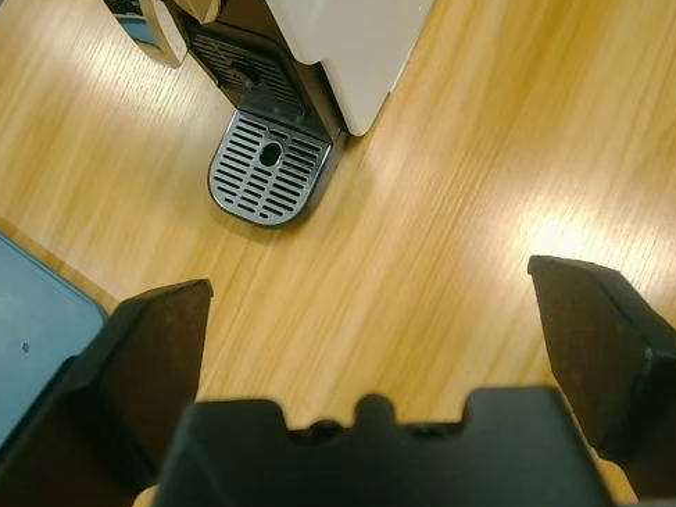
The surface at (560, 68) closer than the surface at (31, 481)?
nope
Need the camera-distance difference: the surface at (472, 88) minus the surface at (546, 266). (Unit: cm)
22 cm
The surface at (39, 202) is how far from the camera in cm?
40 cm
How far off is the surface at (46, 240) from whoever took this picture in cm?
39 cm
